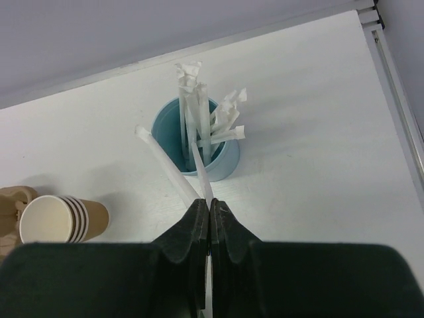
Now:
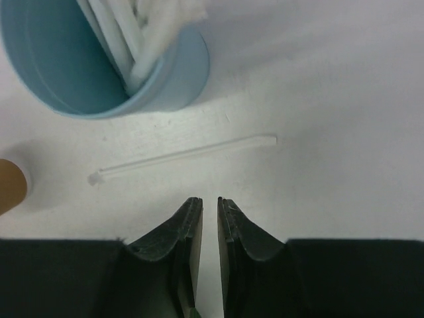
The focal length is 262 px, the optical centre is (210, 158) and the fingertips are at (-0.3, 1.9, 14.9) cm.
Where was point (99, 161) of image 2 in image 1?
[159, 211]
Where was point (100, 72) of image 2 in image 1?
[177, 154]
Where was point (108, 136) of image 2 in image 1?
[169, 194]
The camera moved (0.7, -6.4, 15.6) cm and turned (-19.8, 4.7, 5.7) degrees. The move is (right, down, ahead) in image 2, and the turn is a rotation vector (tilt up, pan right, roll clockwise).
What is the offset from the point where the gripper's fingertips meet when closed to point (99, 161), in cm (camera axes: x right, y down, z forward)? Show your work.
Same point in image 1: (159, 211)
Lens distortion: small
With the camera's turn undone = (159, 211) rotated by (19.8, -4.7, -5.7) degrees = (138, 126)
Disparity in x = 138 - 99 = 39 px
Pixels from centre = 138 - 210 = -72 px
Depth = (focal length * move right - pixels from centre * move ahead) / disparity = (262 * 0.7 - (-72) * 15.6) / 39 = (183.4 - (-1123.2)) / 39 = 1306.6 / 39 = 33.5 cm
Right of the camera ~ -14.3 cm
Down from the camera ~ 0.5 cm
Offset = (right, down, depth) - fingertips = (-14.3, 0.5, 33.5) - (-0.3, 1.9, 14.9) = (-14.0, -1.4, 18.6) cm
Would the fingertips close on that exact spot? no
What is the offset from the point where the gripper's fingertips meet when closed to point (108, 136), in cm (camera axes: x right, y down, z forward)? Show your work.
Same point in image 1: (169, 194)
Lens distortion: small
With the camera's turn undone = (169, 194) rotated by (19.8, -4.7, -5.7) degrees = (145, 108)
Disparity in x = 145 - 108 = 37 px
Pixels from centre = 145 - 210 = -65 px
Depth = (focal length * move right - pixels from centre * move ahead) / disparity = (262 * 0.7 - (-65) * 15.6) / 37 = (183.4 - (-1014)) / 37 = 1197.4 / 37 = 32.4 cm
Right of the camera = (x - centre x) * depth / focal length = (108 - 210) * 32.4 / 262 = -12.6 cm
Down from the camera = (y - centre y) * depth / focal length = (136 - 158) * 32.4 / 262 = -2.7 cm
Offset = (right, down, depth) - fingertips = (-12.6, -2.7, 32.4) - (-0.3, 1.9, 14.9) = (-12.3, -4.6, 17.5) cm
Would the fingertips close on that exact spot? no
